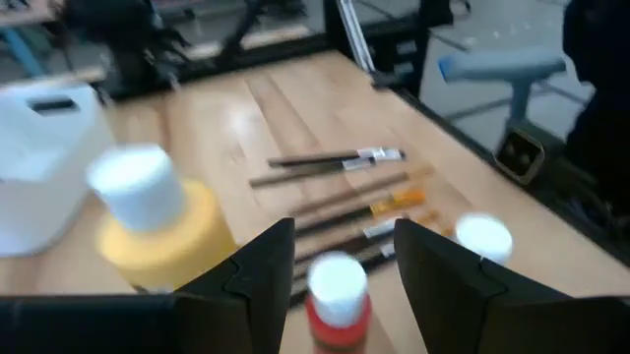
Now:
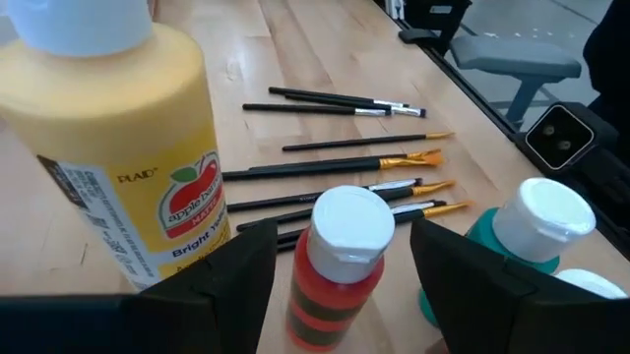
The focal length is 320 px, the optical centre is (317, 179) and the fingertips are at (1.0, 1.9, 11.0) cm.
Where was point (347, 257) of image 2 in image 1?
[339, 308]
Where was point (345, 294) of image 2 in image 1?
[346, 335]
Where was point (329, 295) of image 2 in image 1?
[336, 338]
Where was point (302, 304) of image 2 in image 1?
[321, 347]
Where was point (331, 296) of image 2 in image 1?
[337, 338]
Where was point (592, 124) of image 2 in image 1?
[542, 140]
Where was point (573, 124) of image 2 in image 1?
[526, 143]
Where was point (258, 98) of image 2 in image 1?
[260, 173]
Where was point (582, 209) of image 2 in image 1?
[503, 236]
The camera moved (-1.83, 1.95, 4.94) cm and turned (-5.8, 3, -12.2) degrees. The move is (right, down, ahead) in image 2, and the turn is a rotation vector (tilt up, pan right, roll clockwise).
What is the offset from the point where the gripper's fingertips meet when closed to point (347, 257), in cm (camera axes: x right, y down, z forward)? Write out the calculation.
In image 1: (339, 308)
Lens distortion: small
With the camera's turn undone = (339, 308) rotated by (5.8, -3, 12.2) degrees = (298, 272)
Parallax in x = 298 - 347 = -49 px
Pixels from centre = 298 - 317 = -19 px
Depth = (focal length · move right - pixels from centre · move ahead) / parallax = (320 · (-1.83) - (-19) · 4.94) / (-49) = (-585.6 - (-93.86)) / (-49) = -491.74 / (-49) = 10.0 cm
Right of the camera = (x - centre x) · depth / focal length = (347 - 317) · 10.0 / 320 = 0.9 cm
Down from the camera = (y - centre y) · depth / focal length = (257 - 179) · 10.0 / 320 = 2.4 cm
Offset = (right, down, depth) - fingertips = (0.9, 2.4, 10.0) - (1.0, 1.9, 11.0) = (-0.1, 0.5, -1.0) cm
Between the fingers? yes
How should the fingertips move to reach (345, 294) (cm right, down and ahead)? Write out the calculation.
In image 1: (346, 335)
Lens distortion: small
With the camera's turn undone = (346, 335) rotated by (5.8, -3, 12.2) degrees = (300, 297)
Parallax in x = 300 - 345 = -45 px
Pixels from centre = 300 - 317 = -17 px
Depth = (focal length · move right - pixels from centre · move ahead) / parallax = (320 · (-1.83) - (-17) · 4.94) / (-45) = (-585.6 - (-83.98)) / (-45) = -501.62 / (-45) = 11.1 cm
Right of the camera = (x - centre x) · depth / focal length = (345 - 317) · 11.1 / 320 = 1.0 cm
Down from the camera = (y - centre y) · depth / focal length = (294 - 179) · 11.1 / 320 = 4.0 cm
Offset = (right, down, depth) - fingertips = (1.0, 4.0, 11.1) - (1.0, 1.9, 11.0) = (0.0, 2.1, 0.1) cm
Between the fingers? no
